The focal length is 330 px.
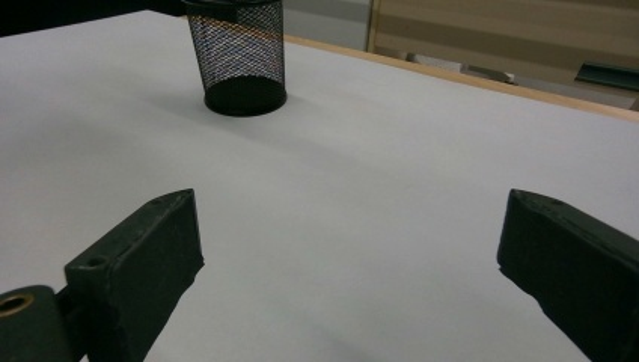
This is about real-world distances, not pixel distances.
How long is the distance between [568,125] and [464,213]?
191 mm

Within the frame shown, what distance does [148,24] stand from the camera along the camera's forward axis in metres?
0.541

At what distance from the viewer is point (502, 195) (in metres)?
0.232

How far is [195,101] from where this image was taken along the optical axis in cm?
32.8

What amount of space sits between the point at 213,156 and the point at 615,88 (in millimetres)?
1431

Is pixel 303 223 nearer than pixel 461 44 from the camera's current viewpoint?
Yes

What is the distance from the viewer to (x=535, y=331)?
155 mm

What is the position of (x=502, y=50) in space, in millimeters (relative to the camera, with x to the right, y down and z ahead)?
(702, -497, 1242)

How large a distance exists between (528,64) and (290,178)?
1345 millimetres

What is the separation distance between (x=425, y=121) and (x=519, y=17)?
1163 mm

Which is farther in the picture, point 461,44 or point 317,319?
point 461,44

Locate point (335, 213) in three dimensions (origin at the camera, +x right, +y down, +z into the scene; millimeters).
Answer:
(11, 21, 213)

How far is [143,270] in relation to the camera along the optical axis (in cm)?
6.6

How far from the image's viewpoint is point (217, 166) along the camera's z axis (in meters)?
0.247

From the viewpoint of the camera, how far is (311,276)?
175mm

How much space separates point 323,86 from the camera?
36.8cm

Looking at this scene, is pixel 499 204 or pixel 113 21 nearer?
pixel 499 204
